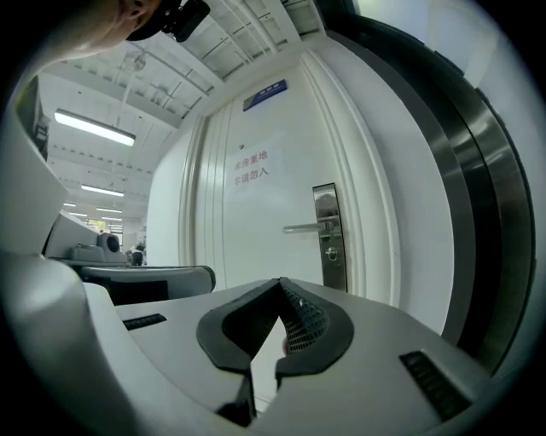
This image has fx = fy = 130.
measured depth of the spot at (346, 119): 314mm.
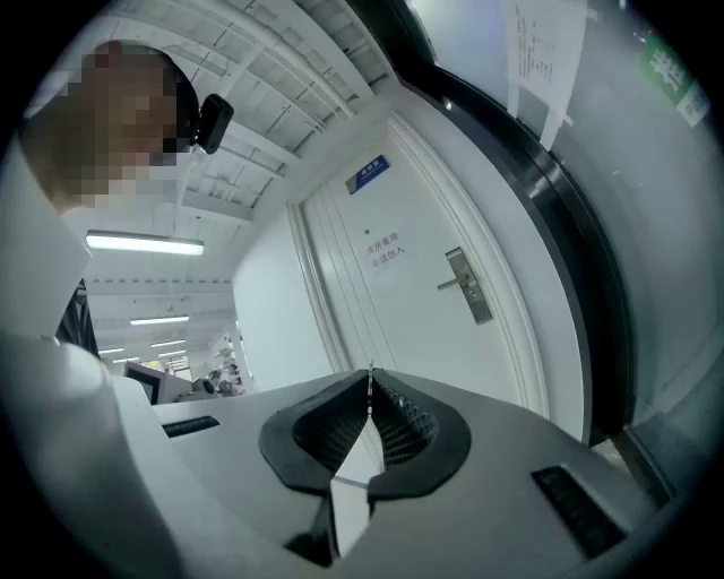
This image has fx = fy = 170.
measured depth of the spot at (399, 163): 818mm.
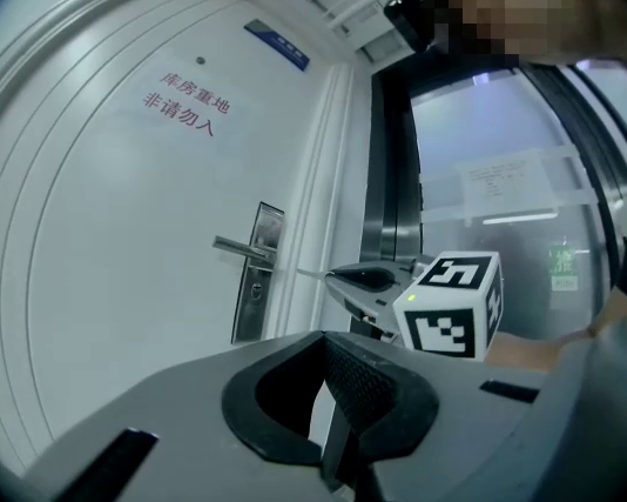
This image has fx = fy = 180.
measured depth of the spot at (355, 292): 204mm.
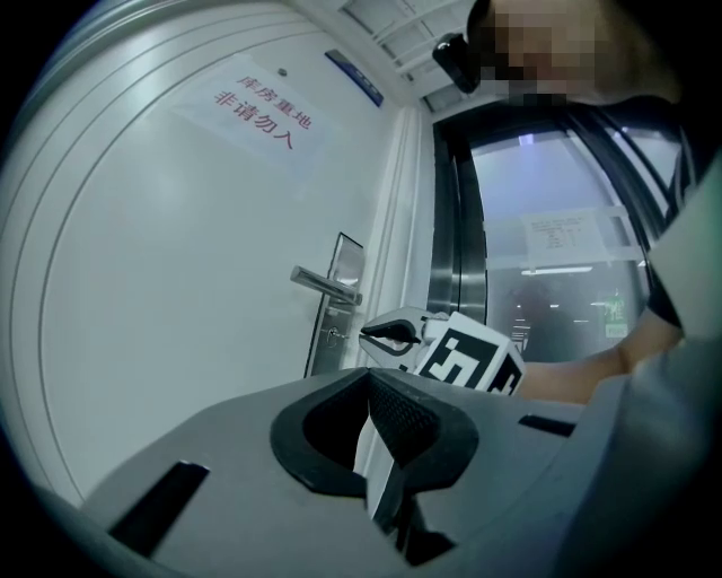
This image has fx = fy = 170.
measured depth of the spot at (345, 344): 329mm.
